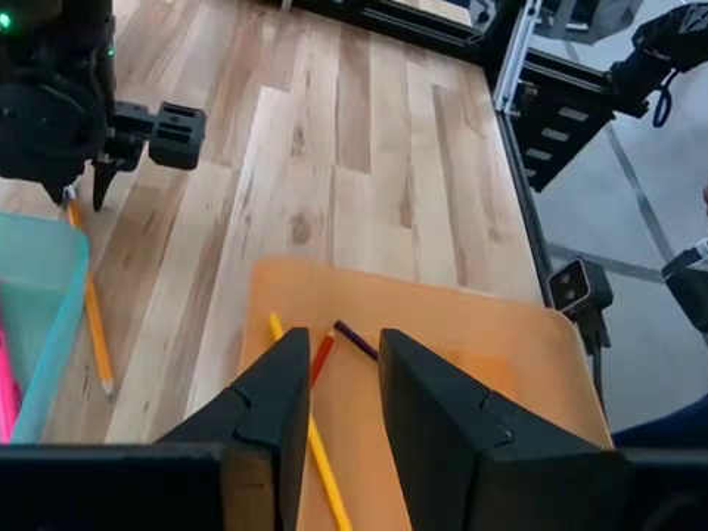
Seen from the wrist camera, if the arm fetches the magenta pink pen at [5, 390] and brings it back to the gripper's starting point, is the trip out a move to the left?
yes

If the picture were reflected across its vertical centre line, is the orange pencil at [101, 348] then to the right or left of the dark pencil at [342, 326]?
right

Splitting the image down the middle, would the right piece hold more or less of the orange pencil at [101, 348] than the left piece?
less

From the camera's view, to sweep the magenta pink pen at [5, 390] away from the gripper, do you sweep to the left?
yes

